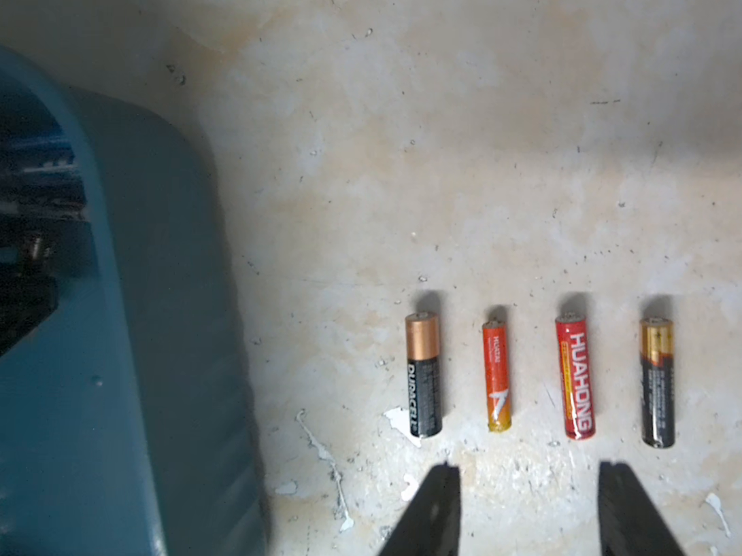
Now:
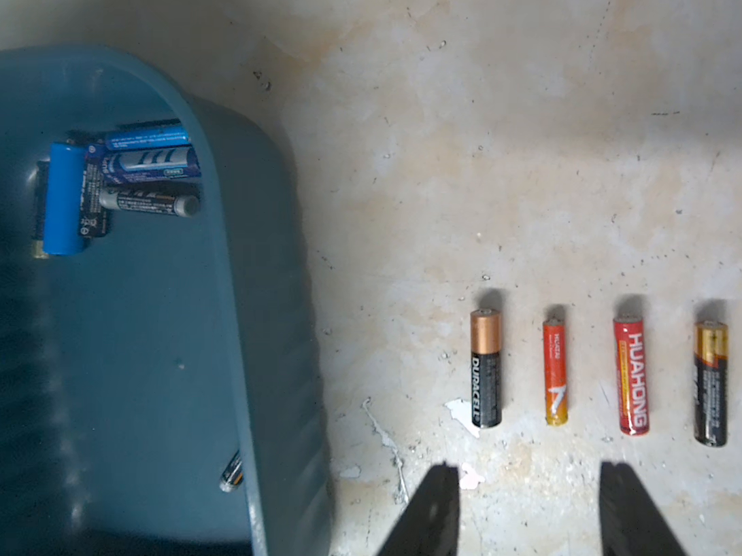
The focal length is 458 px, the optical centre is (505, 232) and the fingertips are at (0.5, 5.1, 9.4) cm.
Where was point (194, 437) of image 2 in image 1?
[114, 458]
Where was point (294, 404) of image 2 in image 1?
[217, 418]
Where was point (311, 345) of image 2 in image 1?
[238, 356]
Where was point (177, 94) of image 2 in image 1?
[50, 85]
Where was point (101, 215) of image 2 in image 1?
[2, 223]
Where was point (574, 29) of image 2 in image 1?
[507, 14]
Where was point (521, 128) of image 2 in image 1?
[455, 121]
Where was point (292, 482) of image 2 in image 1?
[212, 501]
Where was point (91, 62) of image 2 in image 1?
out of view
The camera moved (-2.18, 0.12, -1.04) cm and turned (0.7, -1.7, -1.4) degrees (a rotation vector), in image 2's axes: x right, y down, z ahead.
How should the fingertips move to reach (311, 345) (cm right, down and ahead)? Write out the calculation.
Match in image 1: (238, 356)
Lens distortion: small
Without the rotation = (238, 356) rotated by (-0.7, 1.7, 1.4) degrees = (252, 354)
Disparity in x = 252 − 311 = -59 px
Pixels from centre = 252 − 505 = -253 px
Depth = (focal length × move right − pixels from centre × move ahead) / disparity = (458 × (-2.18) − (-253) × (-1.04)) / (-59) = (-998.44 − 263.12) / (-59) = -1261.56 / (-59) = 21.4 cm
Right of the camera ≈ -9.1 cm
Down from the camera ≈ 4.9 cm
From the fingertips = (right, down, depth) − fingertips = (-9.1, 4.9, 21.4) − (0.5, 5.1, 9.4) = (-9.6, -0.2, 12.0) cm
Is that point where the fingertips would close? no
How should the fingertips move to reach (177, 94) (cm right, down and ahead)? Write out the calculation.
Match in image 1: (50, 85)
Lens distortion: small
Without the rotation = (50, 85) rotated by (-0.7, 1.7, 1.4) degrees = (81, 85)
Disparity in x = 81 − 177 = -96 px
Pixels from centre = 81 − 505 = -424 px
Depth = (focal length × move right − pixels from centre × move ahead) / disparity = (458 × (-2.18) − (-424) × (-1.04)) / (-96) = (-998.44 − 440.96) / (-96) = -1439.4 / (-96) = 15.0 cm
Right of the camera ≈ -10.8 cm
Down from the camera ≈ -4.3 cm
From the fingertips = (right, down, depth) − fingertips = (-10.8, -4.3, 15.0) − (0.5, 5.1, 9.4) = (-11.3, -9.4, 5.6) cm
Is that point where the fingertips would close? no
